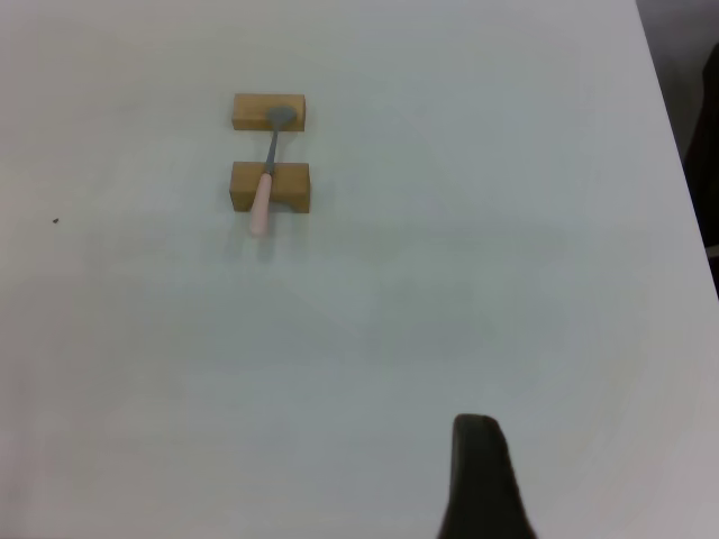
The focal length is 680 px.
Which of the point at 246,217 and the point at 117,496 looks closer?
the point at 117,496

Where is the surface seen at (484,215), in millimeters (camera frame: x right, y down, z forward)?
(108, -50, 561)

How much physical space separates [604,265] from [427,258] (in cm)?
14.0

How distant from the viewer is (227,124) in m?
0.599

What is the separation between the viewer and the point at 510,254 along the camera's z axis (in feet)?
1.786

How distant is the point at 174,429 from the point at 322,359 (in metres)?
0.112

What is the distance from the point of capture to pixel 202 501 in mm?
446

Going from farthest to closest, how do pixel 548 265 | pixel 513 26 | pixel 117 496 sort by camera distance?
pixel 513 26 > pixel 548 265 > pixel 117 496

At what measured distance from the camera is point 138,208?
1.814ft

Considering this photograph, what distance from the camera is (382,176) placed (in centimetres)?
57.7

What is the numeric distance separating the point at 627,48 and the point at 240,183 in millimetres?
399

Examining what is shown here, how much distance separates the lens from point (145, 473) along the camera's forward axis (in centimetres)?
45.3

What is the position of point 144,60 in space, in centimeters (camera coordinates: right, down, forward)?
(-19.1, -19.8, 63.1)

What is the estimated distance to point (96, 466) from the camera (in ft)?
1.489

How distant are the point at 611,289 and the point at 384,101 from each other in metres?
0.255

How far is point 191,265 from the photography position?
52.9 centimetres

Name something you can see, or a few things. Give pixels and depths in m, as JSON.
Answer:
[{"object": "spoon", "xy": [266, 185], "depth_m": 0.525}]

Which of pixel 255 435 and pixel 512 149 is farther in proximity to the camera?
pixel 512 149
